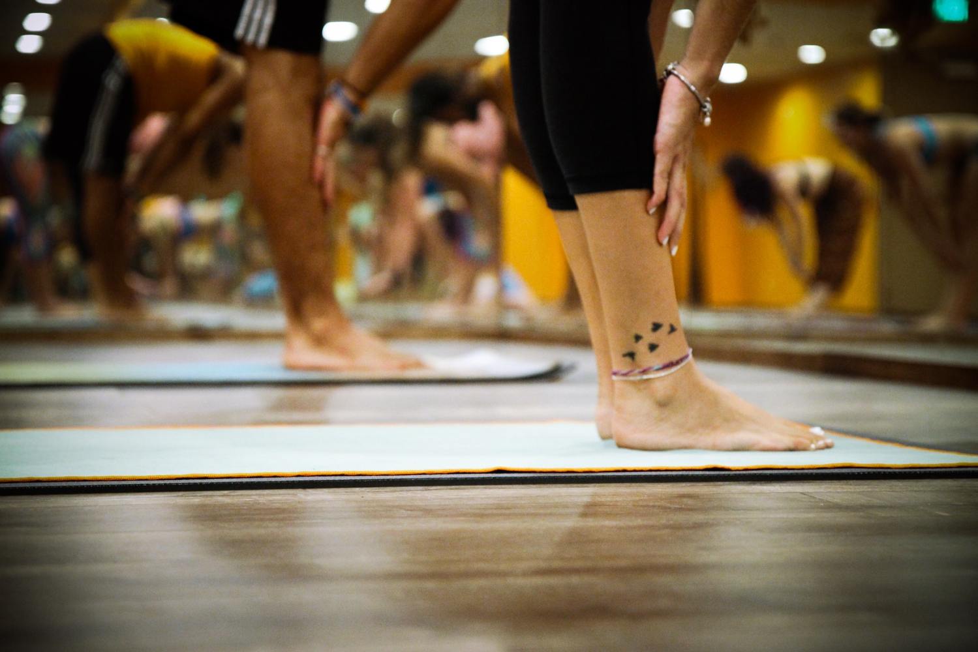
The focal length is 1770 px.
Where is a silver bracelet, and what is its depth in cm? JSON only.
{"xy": [693, 89], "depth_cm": 163.1}
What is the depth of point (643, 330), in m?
1.612
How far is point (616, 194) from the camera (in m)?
1.601
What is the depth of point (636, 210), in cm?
160.0
